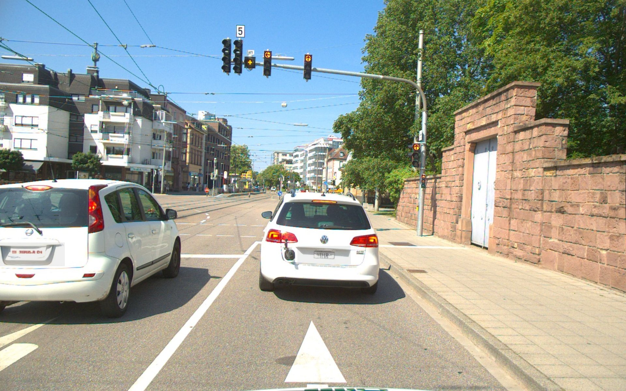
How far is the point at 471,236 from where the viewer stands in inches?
608

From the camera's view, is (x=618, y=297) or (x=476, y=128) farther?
(x=476, y=128)

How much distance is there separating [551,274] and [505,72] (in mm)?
10588

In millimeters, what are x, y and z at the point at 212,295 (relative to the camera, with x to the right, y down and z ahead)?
(-1493, 1384, 7448)

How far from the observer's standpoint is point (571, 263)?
31.0 ft

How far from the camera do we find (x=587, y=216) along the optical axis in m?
9.02

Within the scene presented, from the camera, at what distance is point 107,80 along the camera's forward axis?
76897 millimetres

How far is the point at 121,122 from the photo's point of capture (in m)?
72.1

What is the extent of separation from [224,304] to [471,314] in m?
3.15

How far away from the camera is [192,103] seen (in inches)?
1823

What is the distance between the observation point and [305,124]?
62.2 metres

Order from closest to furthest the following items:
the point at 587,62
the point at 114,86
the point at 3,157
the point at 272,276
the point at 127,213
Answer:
the point at 127,213, the point at 272,276, the point at 587,62, the point at 3,157, the point at 114,86

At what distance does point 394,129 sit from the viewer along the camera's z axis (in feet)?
105

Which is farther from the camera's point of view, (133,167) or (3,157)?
(133,167)

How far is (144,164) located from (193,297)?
72498 millimetres

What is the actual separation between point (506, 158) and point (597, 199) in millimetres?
3878

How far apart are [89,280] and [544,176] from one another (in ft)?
28.6

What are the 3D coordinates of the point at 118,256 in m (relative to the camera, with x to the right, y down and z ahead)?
(-2.25, 0.69, 5.93)

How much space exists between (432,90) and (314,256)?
27.8 metres

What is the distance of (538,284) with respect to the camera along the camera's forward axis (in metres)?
8.27

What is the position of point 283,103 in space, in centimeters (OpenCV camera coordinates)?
(-305, -739, 4597)

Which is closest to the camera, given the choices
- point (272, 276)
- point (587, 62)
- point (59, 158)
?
point (272, 276)
